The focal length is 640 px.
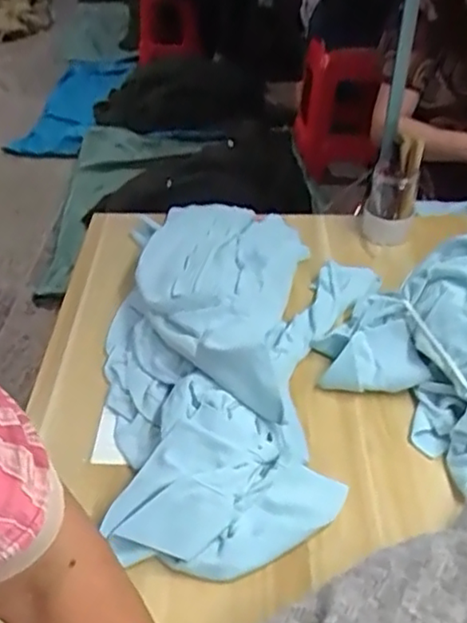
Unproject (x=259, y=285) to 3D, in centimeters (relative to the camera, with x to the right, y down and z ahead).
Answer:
(3.6, -3.5, 90.6)

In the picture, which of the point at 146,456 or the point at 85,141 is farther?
the point at 85,141

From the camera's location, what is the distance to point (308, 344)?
0.863 metres

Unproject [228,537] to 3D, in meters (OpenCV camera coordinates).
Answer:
(-0.005, 0.225, 0.616)

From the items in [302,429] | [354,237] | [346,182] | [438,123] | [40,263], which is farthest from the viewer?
[346,182]

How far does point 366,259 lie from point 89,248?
475 mm

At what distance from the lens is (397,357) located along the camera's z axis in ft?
2.645

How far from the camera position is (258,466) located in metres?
0.676

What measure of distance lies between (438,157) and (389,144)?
39.0cm

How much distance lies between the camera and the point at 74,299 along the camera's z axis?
110.5cm

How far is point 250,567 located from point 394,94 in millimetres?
757

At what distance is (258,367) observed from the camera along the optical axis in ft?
2.354

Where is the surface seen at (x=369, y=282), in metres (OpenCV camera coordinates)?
(0.203, -0.042, 0.962)

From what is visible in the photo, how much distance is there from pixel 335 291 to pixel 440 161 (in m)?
0.576

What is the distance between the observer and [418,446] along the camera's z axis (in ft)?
2.450

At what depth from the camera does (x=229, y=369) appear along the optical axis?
72.2 cm

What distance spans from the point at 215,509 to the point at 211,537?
0.027 metres

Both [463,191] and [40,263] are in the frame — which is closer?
[463,191]

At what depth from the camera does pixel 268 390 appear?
2.342 ft

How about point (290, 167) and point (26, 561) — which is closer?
point (26, 561)

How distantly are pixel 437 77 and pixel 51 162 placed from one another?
1825 millimetres

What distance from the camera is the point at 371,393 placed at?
797 millimetres

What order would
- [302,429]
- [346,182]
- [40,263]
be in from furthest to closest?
[346,182] > [40,263] > [302,429]
